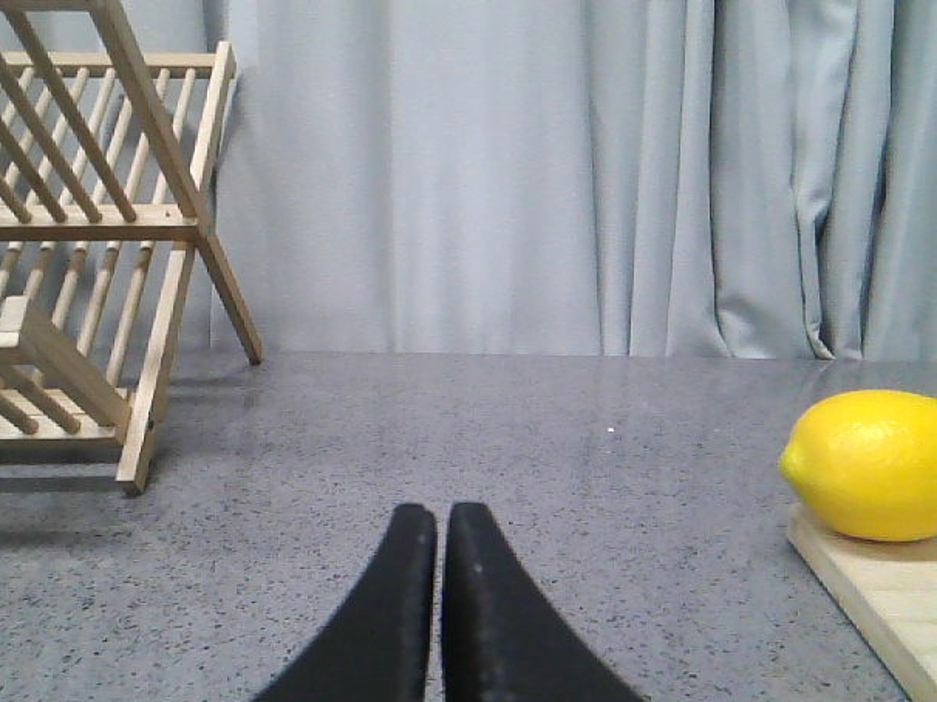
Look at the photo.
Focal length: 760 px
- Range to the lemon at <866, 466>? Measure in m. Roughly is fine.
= 0.31
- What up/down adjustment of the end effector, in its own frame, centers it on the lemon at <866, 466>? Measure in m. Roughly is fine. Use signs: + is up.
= -0.09
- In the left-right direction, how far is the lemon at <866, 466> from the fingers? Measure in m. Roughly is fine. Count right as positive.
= +0.17
